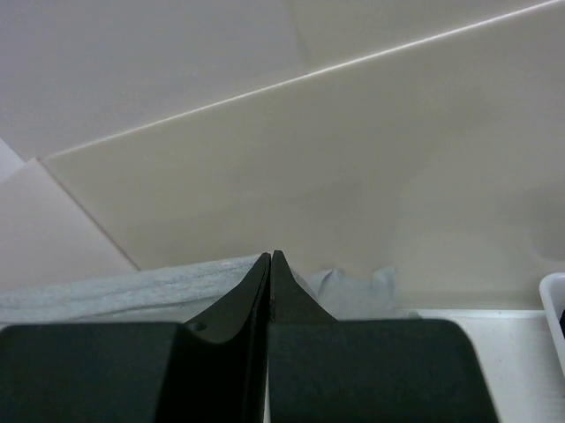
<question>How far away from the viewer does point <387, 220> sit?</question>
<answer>608 mm</answer>
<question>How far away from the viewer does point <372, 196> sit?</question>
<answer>581 mm</answer>
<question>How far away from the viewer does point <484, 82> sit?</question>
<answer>416 mm</answer>
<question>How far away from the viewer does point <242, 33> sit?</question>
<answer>477 mm</answer>
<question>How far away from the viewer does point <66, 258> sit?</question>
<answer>835 mm</answer>
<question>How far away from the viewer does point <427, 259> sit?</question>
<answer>650 mm</answer>
